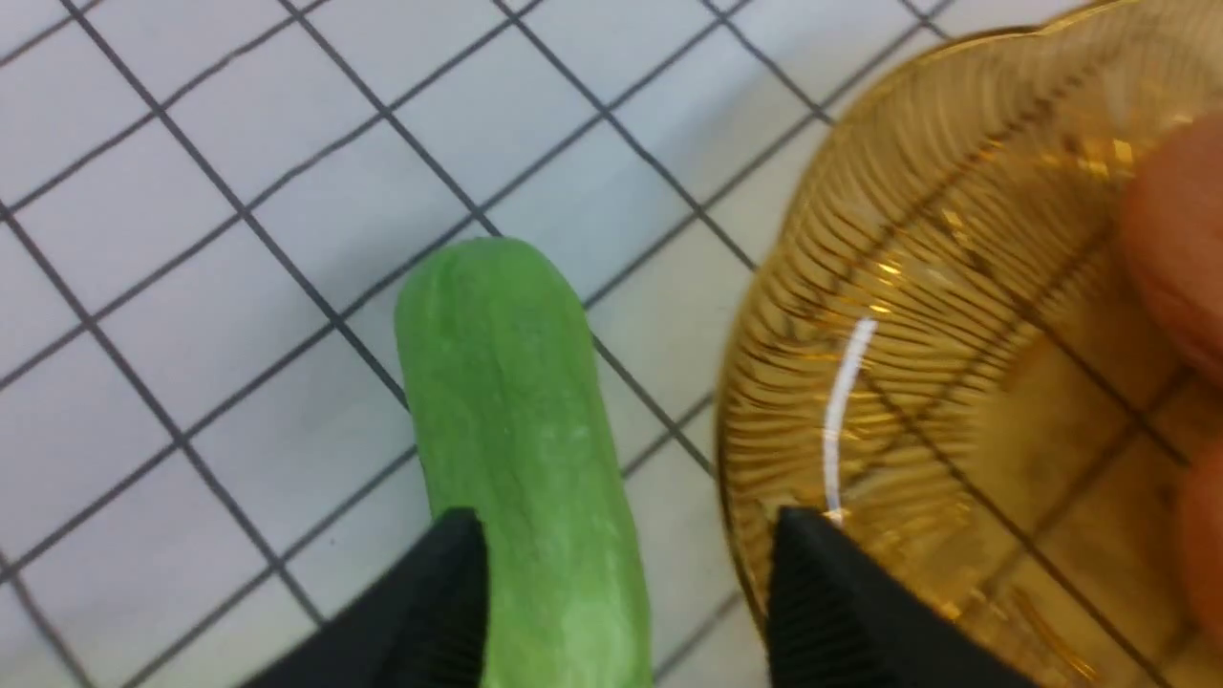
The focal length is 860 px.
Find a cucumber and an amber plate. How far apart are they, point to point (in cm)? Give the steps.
Cucumber: pixel (516, 445), depth ≈ 17.5 cm
Amber plate: pixel (961, 399), depth ≈ 22.7 cm
Gap in the image plane ≈ 11.1 cm
Depth gap = 22.7 − 17.5 = 5.2 cm
Distance = √(gap in the image plane² + depth gap²) = √(11.1² + 5.2²) = 12.3 cm
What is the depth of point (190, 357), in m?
0.219
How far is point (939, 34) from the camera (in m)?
0.261
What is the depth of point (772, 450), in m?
0.205
